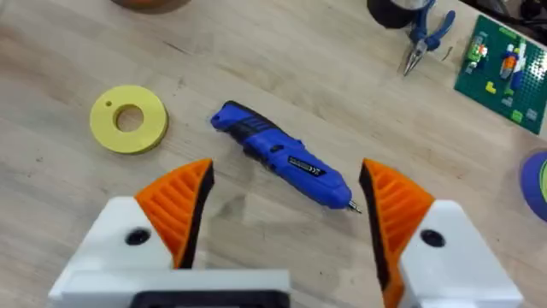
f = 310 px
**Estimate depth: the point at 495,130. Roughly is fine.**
20 in

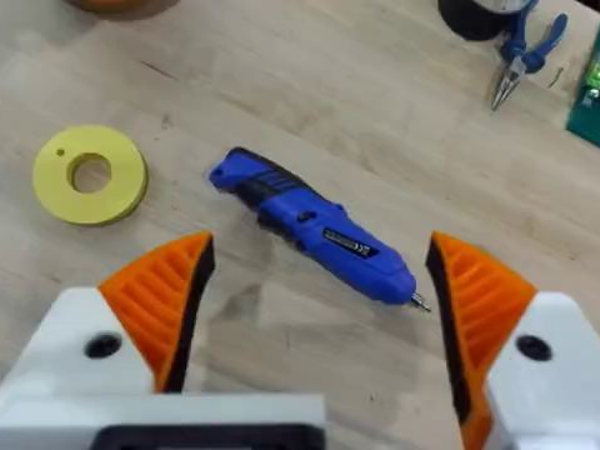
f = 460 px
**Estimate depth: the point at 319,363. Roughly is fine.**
16 in

